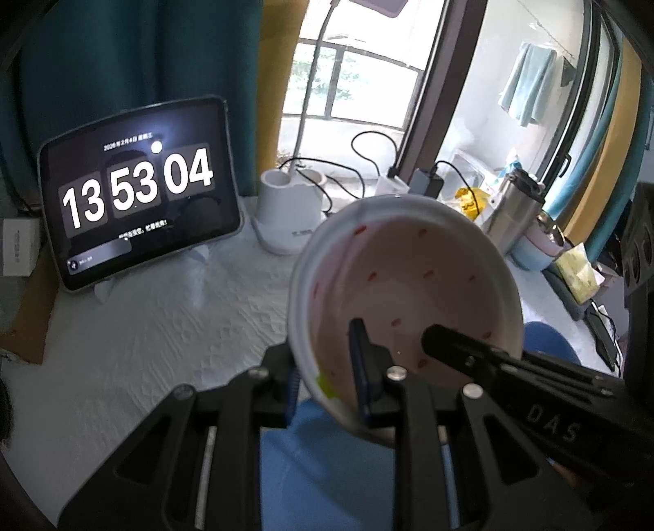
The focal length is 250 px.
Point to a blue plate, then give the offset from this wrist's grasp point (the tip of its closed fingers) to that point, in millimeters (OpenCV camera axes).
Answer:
(311, 462), offset (-10, 114, 13)

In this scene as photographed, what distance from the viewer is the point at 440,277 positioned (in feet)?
0.454

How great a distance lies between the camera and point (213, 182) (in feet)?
0.851

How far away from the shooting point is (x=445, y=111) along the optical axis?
420 mm

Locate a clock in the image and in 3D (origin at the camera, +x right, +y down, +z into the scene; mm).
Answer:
(139, 196), at (-200, -72, 208)

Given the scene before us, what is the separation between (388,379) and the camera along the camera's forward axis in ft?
0.238

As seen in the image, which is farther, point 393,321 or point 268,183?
point 268,183

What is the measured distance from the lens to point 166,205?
231mm

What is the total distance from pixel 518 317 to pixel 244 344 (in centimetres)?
21.2

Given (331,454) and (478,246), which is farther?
(331,454)

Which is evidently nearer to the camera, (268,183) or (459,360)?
(459,360)

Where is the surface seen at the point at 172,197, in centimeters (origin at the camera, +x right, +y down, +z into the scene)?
(-16.9, -7.2, 23.4)

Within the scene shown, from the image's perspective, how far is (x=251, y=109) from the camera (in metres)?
0.251

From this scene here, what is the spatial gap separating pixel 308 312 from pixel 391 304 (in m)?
0.066

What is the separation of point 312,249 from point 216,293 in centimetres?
17.8

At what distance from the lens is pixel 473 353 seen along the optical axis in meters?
0.094

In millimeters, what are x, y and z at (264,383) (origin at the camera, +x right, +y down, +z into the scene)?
(-19, 38, 72)

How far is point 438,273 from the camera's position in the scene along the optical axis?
138 millimetres

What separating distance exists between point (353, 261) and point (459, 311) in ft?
0.233
